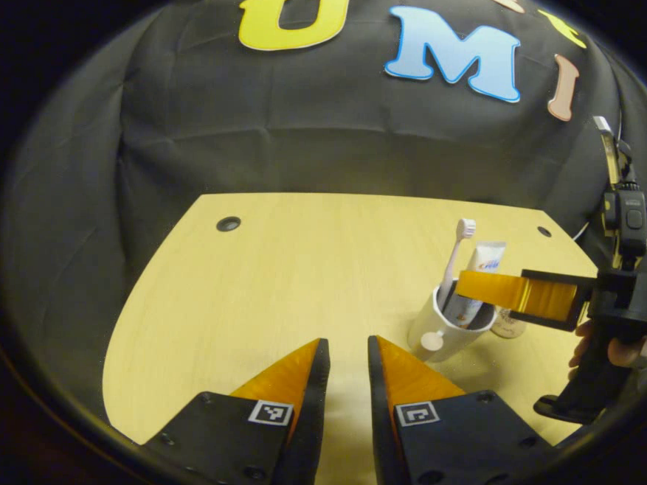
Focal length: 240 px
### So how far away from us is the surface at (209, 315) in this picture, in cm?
Looking through the camera, the surface at (209, 315) is about 34 centimeters away.

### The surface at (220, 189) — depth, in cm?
The surface at (220, 189) appears at a camera distance of 70 centimeters.

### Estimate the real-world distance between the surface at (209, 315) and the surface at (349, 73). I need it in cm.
The distance of the surface at (209, 315) from the surface at (349, 73) is about 71 centimeters.

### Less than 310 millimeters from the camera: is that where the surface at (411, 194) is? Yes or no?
no

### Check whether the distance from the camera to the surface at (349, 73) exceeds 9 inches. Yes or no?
yes

